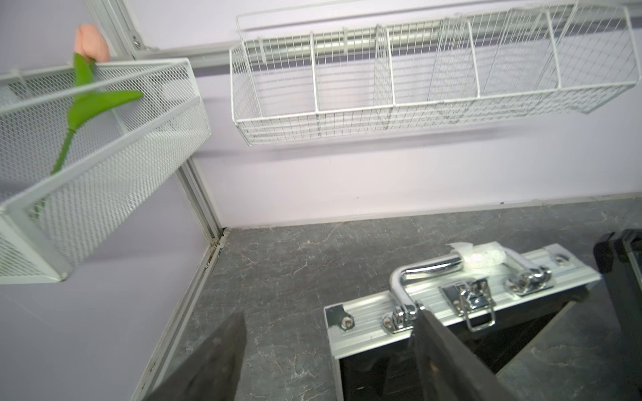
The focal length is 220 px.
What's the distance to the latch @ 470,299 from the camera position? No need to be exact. 6 inches.
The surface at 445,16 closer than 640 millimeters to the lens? Yes.
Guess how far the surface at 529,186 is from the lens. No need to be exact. It's roughly 23 inches from the lens.
